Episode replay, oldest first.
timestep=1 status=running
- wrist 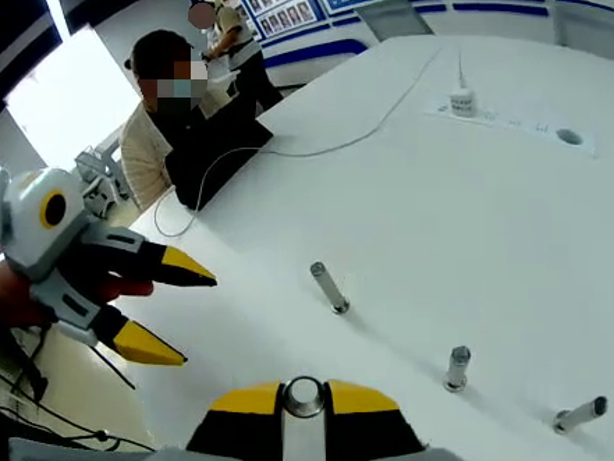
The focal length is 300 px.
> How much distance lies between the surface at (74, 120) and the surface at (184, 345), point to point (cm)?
about 434.6 cm
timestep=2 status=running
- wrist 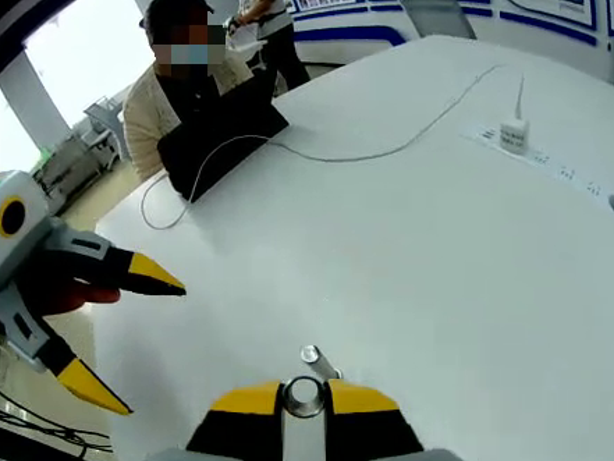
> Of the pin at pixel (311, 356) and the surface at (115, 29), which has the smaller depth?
the pin at pixel (311, 356)
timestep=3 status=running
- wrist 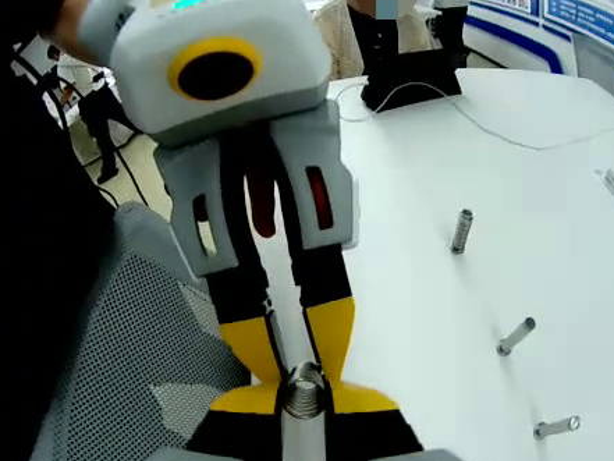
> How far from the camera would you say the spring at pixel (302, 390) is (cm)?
about 10.7 cm
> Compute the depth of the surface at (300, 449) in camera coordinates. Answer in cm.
about 19.6 cm
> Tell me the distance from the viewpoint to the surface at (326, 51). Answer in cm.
about 8.6 cm
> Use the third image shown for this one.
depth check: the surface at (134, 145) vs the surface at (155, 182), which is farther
the surface at (134, 145)
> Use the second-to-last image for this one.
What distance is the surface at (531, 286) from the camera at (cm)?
about 19.1 cm
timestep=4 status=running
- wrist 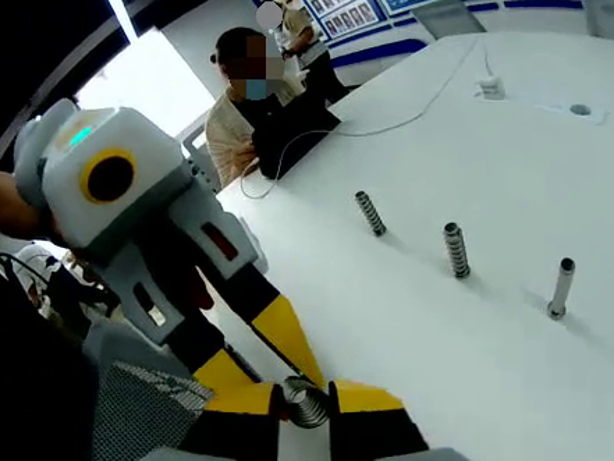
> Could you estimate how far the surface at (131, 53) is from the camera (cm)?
about 315.0 cm
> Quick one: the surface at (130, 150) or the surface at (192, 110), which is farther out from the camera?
the surface at (192, 110)
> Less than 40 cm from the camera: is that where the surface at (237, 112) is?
no
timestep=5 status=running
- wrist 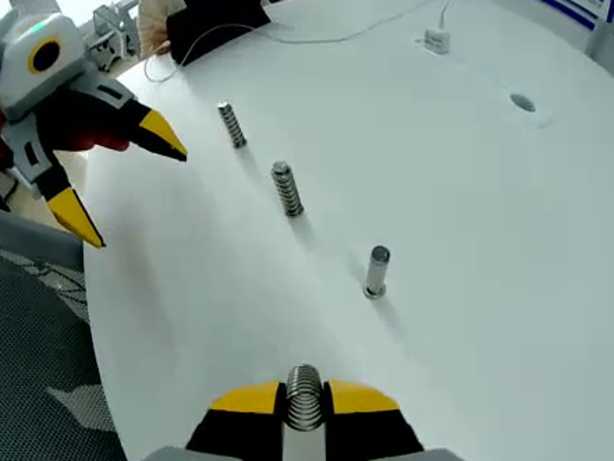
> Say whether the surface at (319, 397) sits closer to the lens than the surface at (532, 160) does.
yes
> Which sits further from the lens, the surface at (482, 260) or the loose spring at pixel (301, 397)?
the surface at (482, 260)
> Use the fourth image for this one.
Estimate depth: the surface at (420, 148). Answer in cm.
about 42.2 cm
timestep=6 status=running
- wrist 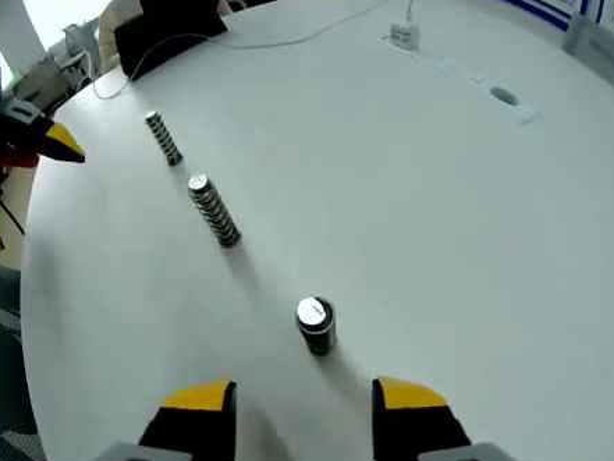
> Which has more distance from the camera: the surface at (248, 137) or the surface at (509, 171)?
the surface at (248, 137)
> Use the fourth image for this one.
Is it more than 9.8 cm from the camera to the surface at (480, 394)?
yes
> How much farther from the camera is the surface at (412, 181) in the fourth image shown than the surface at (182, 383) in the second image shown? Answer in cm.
14.4 cm
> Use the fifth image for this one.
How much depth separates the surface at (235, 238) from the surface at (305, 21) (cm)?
about 25.8 cm
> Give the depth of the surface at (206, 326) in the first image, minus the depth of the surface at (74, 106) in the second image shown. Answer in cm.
-253.3 cm
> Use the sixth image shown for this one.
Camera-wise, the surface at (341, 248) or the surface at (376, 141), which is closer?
the surface at (341, 248)
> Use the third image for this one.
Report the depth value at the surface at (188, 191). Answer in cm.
about 11.7 cm
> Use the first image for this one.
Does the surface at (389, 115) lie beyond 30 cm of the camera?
yes
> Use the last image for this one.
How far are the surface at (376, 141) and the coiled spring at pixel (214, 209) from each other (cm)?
about 15.0 cm
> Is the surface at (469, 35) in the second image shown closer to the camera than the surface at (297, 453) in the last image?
no
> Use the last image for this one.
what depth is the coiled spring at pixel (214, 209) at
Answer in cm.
about 16.5 cm
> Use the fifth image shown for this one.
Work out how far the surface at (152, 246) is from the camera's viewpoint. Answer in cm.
about 26.2 cm
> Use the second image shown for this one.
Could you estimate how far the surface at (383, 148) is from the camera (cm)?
about 37.9 cm
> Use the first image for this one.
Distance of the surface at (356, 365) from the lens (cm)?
about 20.7 cm
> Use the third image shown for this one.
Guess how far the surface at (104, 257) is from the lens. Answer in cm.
about 20.5 cm
